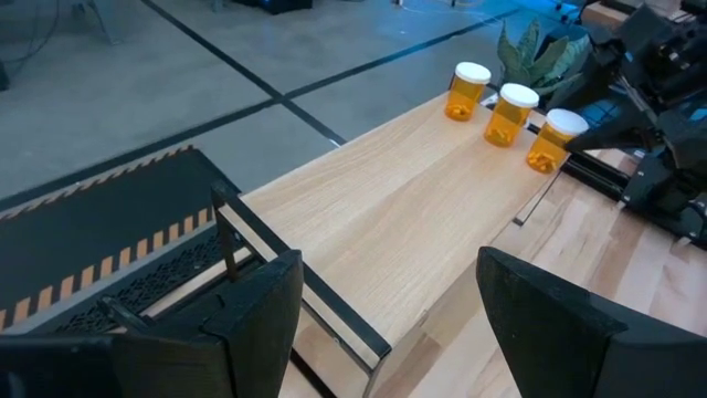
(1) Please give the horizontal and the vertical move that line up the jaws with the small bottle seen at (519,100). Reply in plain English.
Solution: Translate 18.0cm right and 2.6cm up.
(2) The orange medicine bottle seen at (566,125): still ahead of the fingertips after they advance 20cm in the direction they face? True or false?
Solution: True
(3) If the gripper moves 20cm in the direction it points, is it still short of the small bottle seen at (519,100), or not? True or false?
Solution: True
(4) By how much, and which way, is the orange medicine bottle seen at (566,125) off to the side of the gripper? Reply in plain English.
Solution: Close to 22.4cm right.
